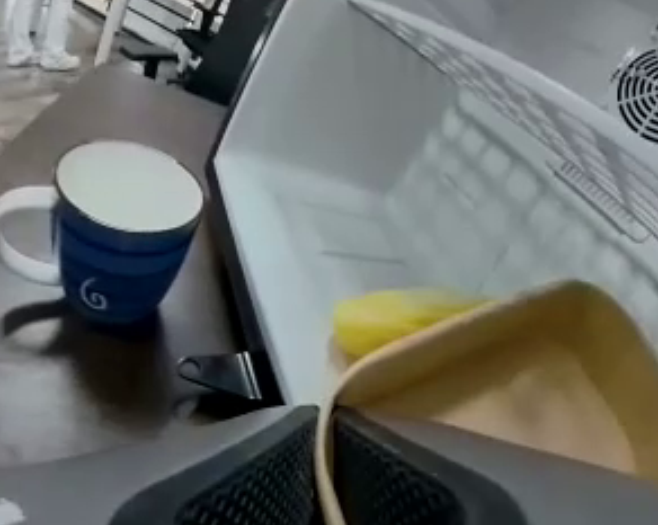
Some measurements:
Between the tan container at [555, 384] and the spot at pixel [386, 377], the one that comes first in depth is the spot at pixel [386, 377].
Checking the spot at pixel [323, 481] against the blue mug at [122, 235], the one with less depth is the spot at pixel [323, 481].
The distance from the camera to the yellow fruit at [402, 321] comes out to 7 inches.
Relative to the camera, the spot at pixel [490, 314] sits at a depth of 5 inches.
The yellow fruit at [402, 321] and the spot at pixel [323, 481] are 4 inches apart.
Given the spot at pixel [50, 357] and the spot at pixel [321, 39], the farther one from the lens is the spot at pixel [321, 39].
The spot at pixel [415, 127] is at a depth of 14 inches.
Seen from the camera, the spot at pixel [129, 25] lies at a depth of 101 inches.
